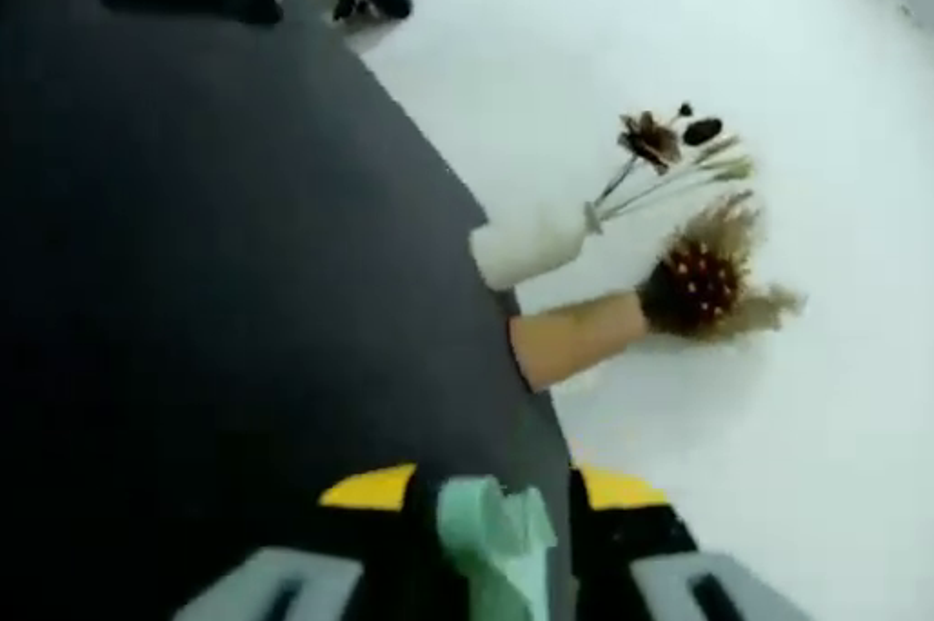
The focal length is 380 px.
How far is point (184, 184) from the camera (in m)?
0.079
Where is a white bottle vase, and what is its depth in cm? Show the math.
Location: (516, 249)
Edges: (526, 216), (549, 269)
Size in the image = √((549 - 526)² + (269 - 216)²) = 58 px
Real size ≈ 6.2 cm
Depth = focal length · real size / size in the image = 380 · 6.2 / 58 = 40.6 cm
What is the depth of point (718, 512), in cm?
42.1
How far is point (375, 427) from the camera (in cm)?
13.3
